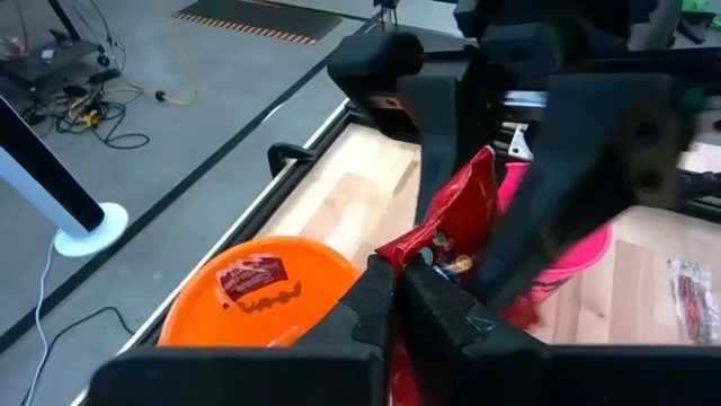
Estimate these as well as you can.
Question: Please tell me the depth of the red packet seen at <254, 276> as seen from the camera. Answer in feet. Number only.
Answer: 1.2

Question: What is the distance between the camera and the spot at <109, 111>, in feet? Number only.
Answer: 7.4

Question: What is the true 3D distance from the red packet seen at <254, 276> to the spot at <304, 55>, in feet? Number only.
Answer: 8.4

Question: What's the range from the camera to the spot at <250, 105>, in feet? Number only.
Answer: 7.3

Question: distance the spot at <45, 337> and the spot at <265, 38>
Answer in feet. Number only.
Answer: 7.8

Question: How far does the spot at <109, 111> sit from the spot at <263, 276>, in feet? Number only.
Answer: 8.2

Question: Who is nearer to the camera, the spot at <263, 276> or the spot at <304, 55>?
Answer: spot at <263, 276>

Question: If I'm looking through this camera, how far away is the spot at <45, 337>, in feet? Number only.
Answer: 4.3

